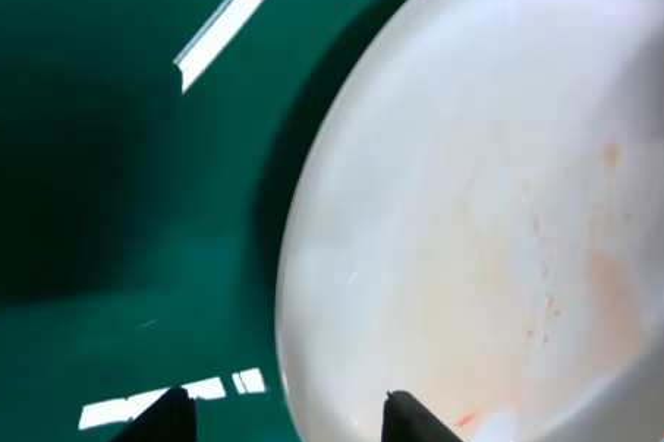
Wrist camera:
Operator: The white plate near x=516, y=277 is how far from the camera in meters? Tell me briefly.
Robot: 0.149 m or so.
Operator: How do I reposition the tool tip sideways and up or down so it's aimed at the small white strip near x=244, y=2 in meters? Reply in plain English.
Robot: Needs 0.009 m to the left and 0.074 m up to point at the small white strip near x=244, y=2.
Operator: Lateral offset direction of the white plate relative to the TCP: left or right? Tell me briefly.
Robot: Easy: right.
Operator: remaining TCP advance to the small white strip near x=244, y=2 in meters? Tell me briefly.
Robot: 0.049 m ahead.
